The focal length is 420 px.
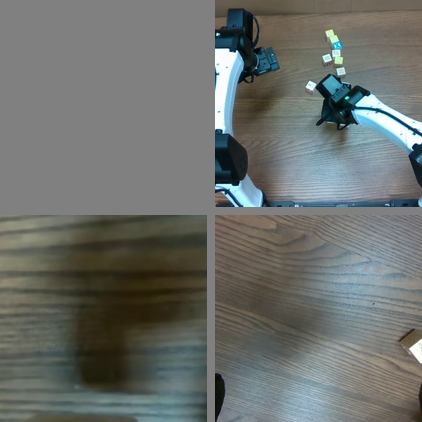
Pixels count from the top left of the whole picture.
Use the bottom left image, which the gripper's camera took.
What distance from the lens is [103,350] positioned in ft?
0.467

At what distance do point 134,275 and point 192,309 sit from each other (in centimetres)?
2.1

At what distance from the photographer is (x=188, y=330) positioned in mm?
136

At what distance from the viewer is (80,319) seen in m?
0.141

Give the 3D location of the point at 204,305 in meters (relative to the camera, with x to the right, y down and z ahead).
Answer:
(0.031, -0.004, 0.134)

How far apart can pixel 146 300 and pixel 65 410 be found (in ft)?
0.161

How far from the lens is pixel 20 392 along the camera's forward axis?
15.1 centimetres

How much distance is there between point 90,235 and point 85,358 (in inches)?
1.62

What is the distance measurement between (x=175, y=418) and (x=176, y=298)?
1.60 inches

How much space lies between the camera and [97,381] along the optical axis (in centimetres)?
14.5

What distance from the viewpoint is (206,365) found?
0.451ft

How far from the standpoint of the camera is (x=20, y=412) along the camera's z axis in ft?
0.500

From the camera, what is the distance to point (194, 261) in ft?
0.431

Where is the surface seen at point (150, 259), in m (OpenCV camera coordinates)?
(0.014, -0.018, 0.134)

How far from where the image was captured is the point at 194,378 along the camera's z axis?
139 mm

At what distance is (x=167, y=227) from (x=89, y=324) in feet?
0.130

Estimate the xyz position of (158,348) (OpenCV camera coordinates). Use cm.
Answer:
(1.7, 1.0, 13.9)
